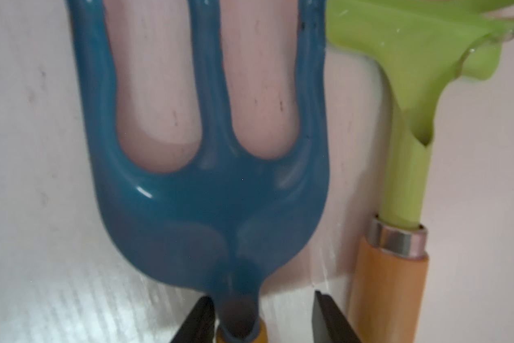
<question>Would moving the gripper 2 centimetres in its pointing direction leave it still before the blue hand rake at (211, 202)?</question>
<answer>No.</answer>
<question>Figure out if the end effector must move up or down in its own image frame to point at the blue hand rake at (211, 202). Answer in a sentence.</question>
<answer>Camera frame says up.</answer>
<question>Is the green rake at (413, 38) located on the left relative to the gripper in this image?</question>
<answer>No.</answer>
<question>What is the distance between the camera and the green rake at (413, 38) in cm? Tell me briefly.</question>
<answer>About 8.9 centimetres from the camera.</answer>
